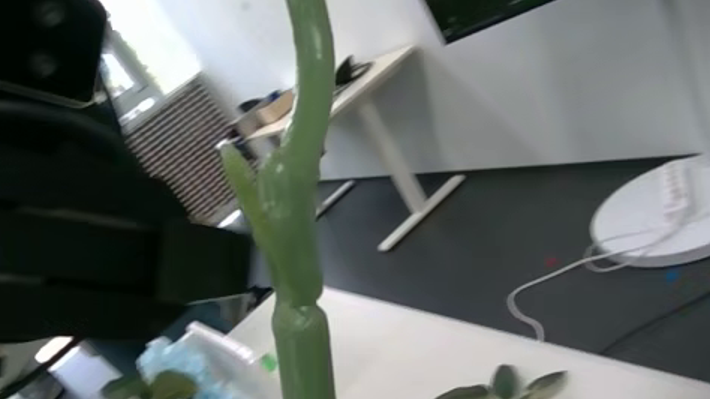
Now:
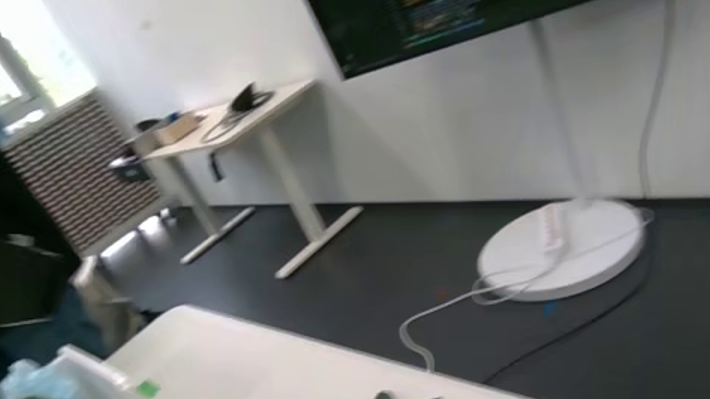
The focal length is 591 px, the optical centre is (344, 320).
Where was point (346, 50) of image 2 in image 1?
[447, 12]
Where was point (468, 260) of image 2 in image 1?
[578, 225]
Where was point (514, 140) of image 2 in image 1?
[631, 94]
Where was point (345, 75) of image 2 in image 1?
[446, 40]
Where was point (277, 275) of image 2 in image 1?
[380, 248]
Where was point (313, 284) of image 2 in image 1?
[416, 255]
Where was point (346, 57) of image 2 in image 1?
[448, 20]
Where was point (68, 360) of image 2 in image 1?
[195, 336]
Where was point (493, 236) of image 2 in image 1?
[607, 199]
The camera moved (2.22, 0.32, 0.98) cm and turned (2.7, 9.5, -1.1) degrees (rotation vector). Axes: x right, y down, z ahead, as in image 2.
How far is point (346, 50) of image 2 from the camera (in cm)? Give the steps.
In image 1: (447, 12)
Lens distortion: small
With the camera's turn undone = (447, 12) rotated by (-2.7, -9.5, 1.1) degrees = (352, 52)
Shift in x = 352 - 346 = 6 px, too small to triangulate
Estimated depth ≈ 184.6 cm
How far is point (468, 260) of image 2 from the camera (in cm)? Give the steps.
In image 1: (578, 225)
Lens distortion: small
With the camera's turn undone = (578, 225) rotated by (-2.7, -9.5, 1.1) degrees = (471, 261)
Shift in x = 471 - 468 = 3 px, too small to triangulate
Estimated depth ≈ 219.1 cm
